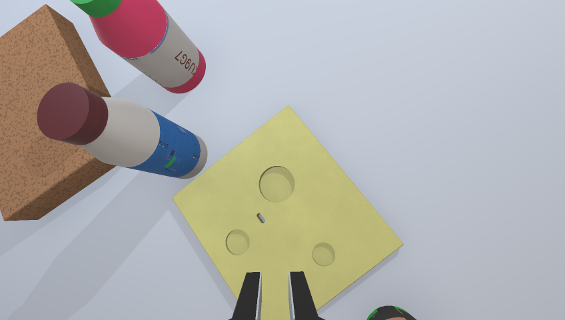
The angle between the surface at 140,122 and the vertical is 18°.
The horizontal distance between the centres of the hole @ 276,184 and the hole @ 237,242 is 2.2in.
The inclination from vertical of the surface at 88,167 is 1°.
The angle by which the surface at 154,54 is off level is 90°.
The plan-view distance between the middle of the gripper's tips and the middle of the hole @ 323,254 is 0.8in.
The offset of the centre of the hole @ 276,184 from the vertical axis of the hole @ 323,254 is 2.6in.
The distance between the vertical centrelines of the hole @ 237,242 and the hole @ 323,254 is 2.8in.
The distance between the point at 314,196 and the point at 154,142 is 4.9in.
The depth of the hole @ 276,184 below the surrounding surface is 0.2in.
